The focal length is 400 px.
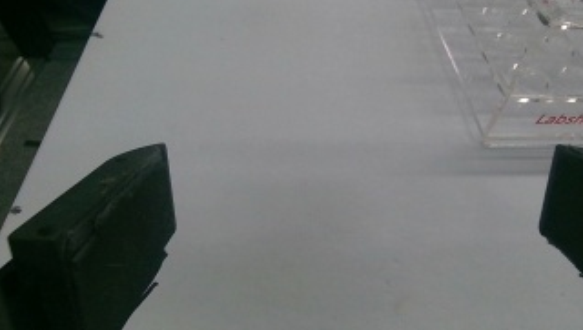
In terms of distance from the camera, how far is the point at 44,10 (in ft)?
3.717

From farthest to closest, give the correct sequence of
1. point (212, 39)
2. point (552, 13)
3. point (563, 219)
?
point (212, 39) → point (552, 13) → point (563, 219)

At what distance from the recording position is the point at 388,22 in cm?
25.8

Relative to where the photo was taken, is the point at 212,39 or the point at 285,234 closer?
the point at 285,234

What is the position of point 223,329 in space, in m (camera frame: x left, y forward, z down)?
(0.024, 0.142, 0.058)

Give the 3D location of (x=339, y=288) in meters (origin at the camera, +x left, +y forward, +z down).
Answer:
(-0.019, 0.150, 0.047)

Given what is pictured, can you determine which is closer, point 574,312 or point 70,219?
point 70,219

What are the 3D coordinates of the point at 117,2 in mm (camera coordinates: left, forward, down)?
(117, 270, -110)

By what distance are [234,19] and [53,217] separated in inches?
8.73

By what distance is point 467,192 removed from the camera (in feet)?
0.579

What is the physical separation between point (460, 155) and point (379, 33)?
4.11 inches

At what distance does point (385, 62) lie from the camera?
233 millimetres

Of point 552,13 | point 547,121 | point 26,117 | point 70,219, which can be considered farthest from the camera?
point 26,117

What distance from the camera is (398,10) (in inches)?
10.52

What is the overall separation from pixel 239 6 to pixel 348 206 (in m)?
0.170

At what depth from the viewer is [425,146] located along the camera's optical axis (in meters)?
0.192

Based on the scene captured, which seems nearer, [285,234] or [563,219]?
[563,219]

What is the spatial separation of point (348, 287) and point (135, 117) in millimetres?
135

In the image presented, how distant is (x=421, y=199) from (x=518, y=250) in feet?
0.143

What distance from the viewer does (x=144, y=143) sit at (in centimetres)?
19.5

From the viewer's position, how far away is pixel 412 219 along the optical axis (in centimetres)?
16.8

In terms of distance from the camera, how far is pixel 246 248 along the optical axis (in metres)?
0.161

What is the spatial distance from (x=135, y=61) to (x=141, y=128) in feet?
0.179
